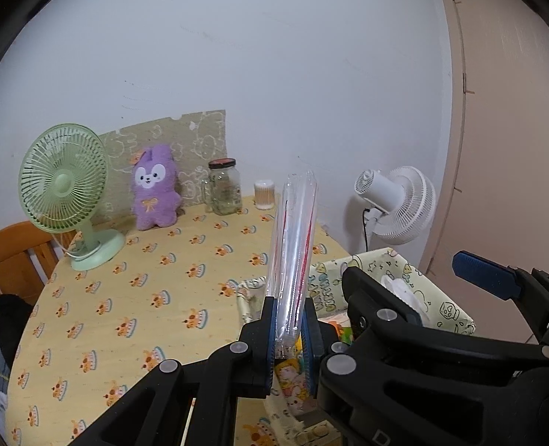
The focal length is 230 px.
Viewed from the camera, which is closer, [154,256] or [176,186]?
[154,256]

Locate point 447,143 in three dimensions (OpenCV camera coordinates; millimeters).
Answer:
(847, -424, 851)

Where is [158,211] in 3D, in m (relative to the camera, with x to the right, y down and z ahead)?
(-0.295, -0.035, 0.531)

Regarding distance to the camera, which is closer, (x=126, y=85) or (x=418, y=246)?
(x=126, y=85)

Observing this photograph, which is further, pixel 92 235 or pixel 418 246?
pixel 418 246

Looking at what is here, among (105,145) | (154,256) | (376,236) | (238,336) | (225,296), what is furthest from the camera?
(376,236)

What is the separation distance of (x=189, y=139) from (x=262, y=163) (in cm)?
23.6

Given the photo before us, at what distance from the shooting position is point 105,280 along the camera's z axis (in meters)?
0.359

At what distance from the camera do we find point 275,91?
0.609 metres

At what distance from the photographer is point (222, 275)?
0.377 meters

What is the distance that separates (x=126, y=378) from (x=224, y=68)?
28.33 inches

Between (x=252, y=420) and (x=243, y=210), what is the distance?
521mm

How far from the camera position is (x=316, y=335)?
75 mm

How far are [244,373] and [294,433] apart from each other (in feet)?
0.250

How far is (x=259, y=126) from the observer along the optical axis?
64.2 cm

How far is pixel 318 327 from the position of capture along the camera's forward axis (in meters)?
0.081

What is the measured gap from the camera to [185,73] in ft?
1.655

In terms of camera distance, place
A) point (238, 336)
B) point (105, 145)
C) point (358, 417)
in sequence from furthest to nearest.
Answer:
point (105, 145)
point (238, 336)
point (358, 417)

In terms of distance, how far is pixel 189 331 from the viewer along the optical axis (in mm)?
269

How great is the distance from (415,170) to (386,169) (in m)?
0.205

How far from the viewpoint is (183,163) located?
0.615m

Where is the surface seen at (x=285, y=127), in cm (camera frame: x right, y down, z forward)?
(3.3, -29.8, 66.8)

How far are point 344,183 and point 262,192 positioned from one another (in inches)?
14.47
